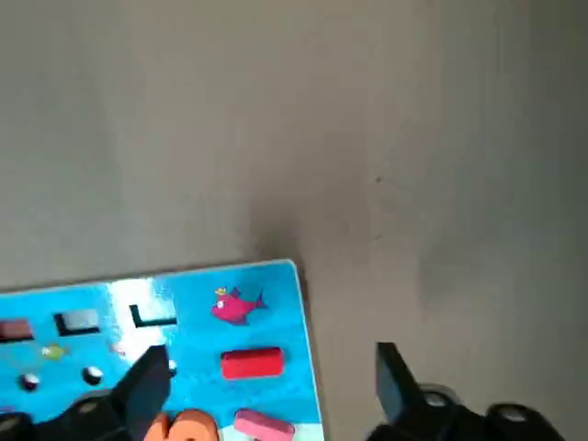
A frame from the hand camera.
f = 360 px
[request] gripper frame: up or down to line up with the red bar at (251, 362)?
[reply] Down
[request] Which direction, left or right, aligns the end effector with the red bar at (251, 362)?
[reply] Left
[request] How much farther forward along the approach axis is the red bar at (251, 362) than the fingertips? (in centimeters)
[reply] 3 cm
